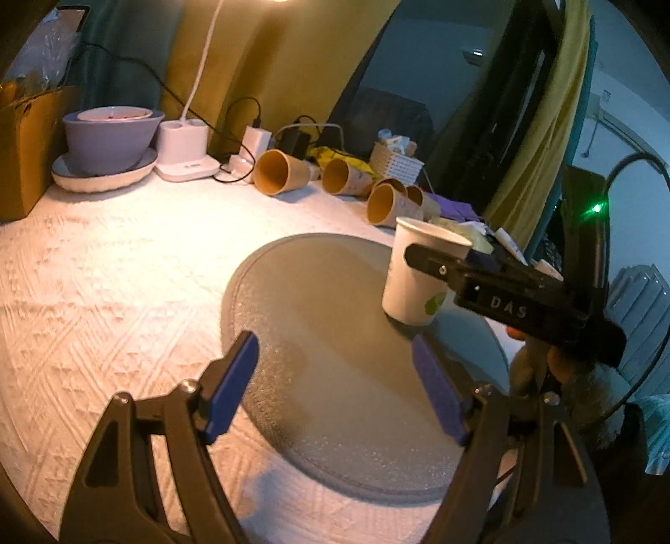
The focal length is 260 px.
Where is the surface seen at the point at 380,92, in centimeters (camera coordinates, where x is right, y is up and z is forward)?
(12.8, 48.4, 56.8)

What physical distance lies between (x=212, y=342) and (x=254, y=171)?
0.302 metres

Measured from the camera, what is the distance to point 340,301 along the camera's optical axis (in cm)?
23.2

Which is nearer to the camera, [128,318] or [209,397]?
[209,397]

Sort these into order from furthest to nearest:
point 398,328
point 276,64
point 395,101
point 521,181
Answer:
point 521,181
point 395,101
point 276,64
point 398,328

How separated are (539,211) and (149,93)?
4.677 ft

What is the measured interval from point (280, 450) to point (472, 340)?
0.782 ft

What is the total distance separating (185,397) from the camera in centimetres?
6.5

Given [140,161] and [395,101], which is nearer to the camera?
[140,161]

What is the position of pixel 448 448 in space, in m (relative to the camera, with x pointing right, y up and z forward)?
(0.084, -0.130, 0.139)

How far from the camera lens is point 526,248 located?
977 millimetres

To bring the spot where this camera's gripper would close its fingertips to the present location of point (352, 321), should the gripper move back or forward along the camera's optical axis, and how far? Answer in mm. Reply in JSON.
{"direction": "forward", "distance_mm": 86}

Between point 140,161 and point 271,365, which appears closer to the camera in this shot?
point 271,365

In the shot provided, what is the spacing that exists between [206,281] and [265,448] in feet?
0.445

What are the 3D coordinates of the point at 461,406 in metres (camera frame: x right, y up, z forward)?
(0.041, -0.044, 0.066)

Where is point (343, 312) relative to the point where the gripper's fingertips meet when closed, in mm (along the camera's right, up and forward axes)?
(8, -2, 90)

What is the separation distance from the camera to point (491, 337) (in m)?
0.275

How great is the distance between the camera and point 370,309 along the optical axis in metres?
0.238

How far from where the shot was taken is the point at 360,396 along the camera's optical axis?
157 millimetres

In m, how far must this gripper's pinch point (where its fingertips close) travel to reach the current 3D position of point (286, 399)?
0.053

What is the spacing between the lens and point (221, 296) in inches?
7.27

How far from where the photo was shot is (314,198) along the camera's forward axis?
42.6 centimetres

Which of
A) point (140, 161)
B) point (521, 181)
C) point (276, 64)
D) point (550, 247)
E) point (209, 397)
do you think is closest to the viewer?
point (209, 397)

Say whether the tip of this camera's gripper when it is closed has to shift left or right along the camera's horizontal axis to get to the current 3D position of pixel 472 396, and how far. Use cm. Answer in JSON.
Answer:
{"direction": "right", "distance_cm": 4.7}

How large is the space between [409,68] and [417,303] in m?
0.737

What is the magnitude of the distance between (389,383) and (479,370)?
0.117 m

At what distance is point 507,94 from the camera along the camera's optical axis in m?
0.763
